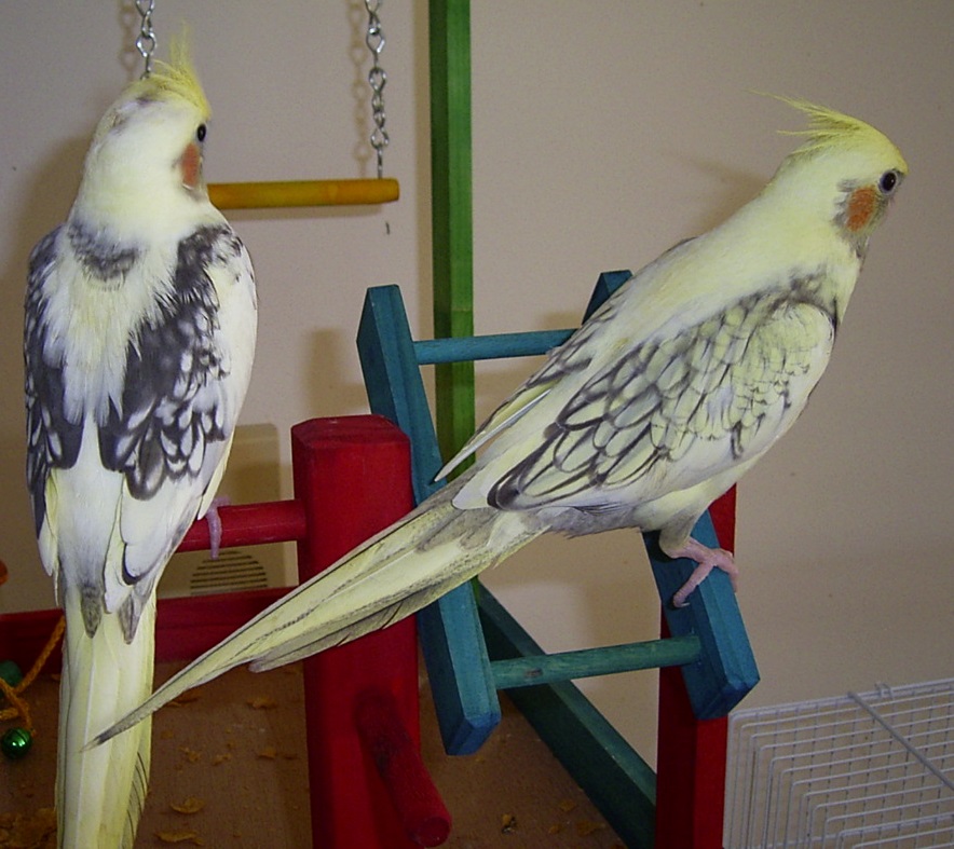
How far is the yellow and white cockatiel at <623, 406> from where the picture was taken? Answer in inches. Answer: 19.4 in
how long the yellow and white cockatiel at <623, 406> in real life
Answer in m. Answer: 0.305 m
